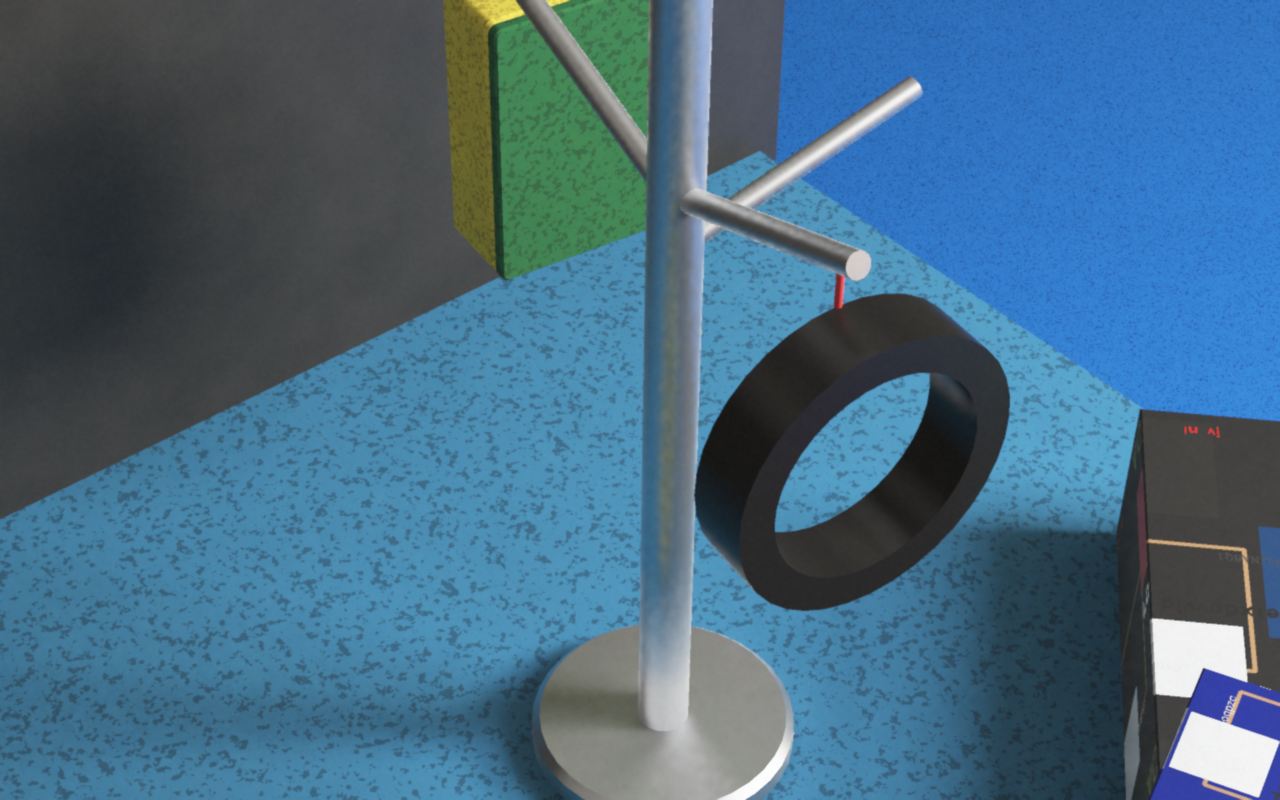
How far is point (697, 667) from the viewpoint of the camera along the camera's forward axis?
0.971 meters

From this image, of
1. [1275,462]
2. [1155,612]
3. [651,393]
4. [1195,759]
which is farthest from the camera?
[1275,462]

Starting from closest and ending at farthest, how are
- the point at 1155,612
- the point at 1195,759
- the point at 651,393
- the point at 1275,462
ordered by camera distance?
the point at 1195,759
the point at 651,393
the point at 1155,612
the point at 1275,462

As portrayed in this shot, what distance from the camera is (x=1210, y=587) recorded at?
36.52 inches

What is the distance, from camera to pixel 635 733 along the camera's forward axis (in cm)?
94.5

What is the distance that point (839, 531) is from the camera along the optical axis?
2.570 feet

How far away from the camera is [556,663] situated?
3.202ft

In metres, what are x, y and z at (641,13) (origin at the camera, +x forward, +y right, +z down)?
(0.890, 0.001, -0.140)

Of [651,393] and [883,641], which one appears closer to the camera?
[651,393]

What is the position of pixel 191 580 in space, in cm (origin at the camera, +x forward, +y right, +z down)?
(102.4, -18.7, 7.5)

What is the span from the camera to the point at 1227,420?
1.000 metres

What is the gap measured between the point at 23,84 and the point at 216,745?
26.5cm

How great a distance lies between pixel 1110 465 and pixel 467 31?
0.375 metres

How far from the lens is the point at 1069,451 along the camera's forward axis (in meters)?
1.092

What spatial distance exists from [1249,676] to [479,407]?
37.7 cm

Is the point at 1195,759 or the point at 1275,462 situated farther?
the point at 1275,462

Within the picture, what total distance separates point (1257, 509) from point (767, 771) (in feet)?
0.715

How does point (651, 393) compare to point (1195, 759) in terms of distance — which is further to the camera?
point (651, 393)

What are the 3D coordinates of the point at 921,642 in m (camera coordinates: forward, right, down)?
(1.002, 0.115, 0.099)

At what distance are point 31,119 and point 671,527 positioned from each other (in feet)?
0.987

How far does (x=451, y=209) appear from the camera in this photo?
3.725ft

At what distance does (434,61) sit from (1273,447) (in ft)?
1.291

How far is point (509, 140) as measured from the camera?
89.1cm
